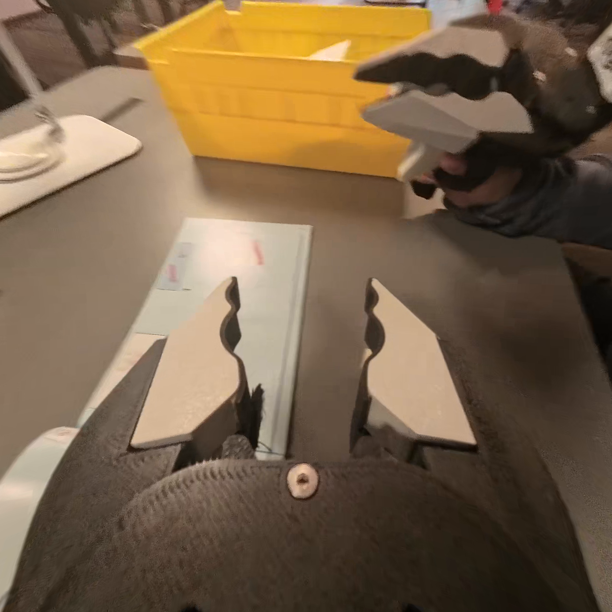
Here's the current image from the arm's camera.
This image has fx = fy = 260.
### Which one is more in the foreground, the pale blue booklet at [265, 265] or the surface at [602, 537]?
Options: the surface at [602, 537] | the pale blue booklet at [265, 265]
the surface at [602, 537]

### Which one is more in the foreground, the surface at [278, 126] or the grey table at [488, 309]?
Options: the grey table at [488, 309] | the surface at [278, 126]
the grey table at [488, 309]

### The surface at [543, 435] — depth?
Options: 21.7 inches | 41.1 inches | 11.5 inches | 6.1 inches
6.1 inches

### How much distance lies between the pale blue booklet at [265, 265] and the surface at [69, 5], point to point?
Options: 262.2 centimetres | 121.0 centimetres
262.2 centimetres

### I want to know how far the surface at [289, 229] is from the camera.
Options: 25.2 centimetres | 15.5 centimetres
25.2 centimetres

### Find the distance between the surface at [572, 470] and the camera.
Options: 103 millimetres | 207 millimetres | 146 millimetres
146 millimetres

